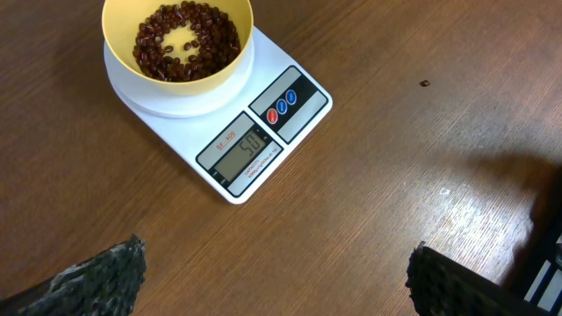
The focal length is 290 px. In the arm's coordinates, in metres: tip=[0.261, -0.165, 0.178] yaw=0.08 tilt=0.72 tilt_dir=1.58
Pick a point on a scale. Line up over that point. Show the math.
Scale: pixel (233, 136)
Spot straight below the gripper: (266, 242)
Offset right in the picture ≈ -0.035 m
Offset up in the picture ≈ 0.099 m
Picture right, in the arm's axes = (cos(yaw), sin(yaw)) = (cos(0.08), sin(0.08)) = (0.997, 0.080)
Picture up, in the arm's axes = (-sin(yaw), cos(yaw)) = (-0.080, 0.997)
Move = offset right × picture right + offset up × picture up = -0.035 × (0.997, 0.080) + 0.099 × (-0.080, 0.997) = (-0.043, 0.096) m
Goal = tip + move = (0.261, -0.165) + (-0.043, 0.096) = (0.218, -0.069) m
Distance to move = √((-0.043)² + 0.096²) = 0.105 m
Lined up to begin with (within 0.02 m)? 0.105 ≥ 0.02, so no
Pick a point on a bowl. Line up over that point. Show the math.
Bowl: pixel (126, 13)
Spot straight below the gripper: (266, 242)
Offset right in the picture ≈ -0.127 m
Offset up in the picture ≈ 0.188 m
Picture right, in the arm's axes = (cos(yaw), sin(yaw)) = (cos(0.08), sin(0.08)) = (0.997, 0.080)
Picture up, in the arm's axes = (-sin(yaw), cos(yaw)) = (-0.080, 0.997)
Move = offset right × picture right + offset up × picture up = -0.127 × (0.997, 0.080) + 0.188 × (-0.080, 0.997) = (-0.142, 0.177) m
Goal = tip + move = (0.261, -0.165) + (-0.142, 0.177) = (0.119, 0.012) m
Distance to move = √((-0.142)² + 0.177²) = 0.227 m
Lined up to begin with (within 0.02 m)? 0.227 ≥ 0.02, so no
